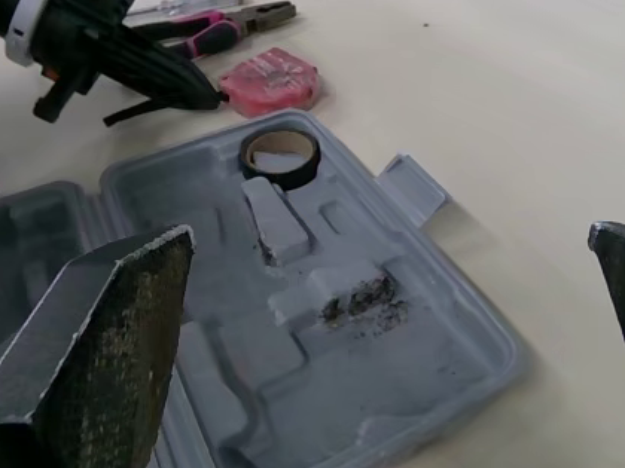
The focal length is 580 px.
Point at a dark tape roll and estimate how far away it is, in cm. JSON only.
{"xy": [298, 141], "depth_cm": 32.0}
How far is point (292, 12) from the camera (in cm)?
45.9
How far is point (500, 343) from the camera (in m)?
0.21
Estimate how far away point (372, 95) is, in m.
0.37
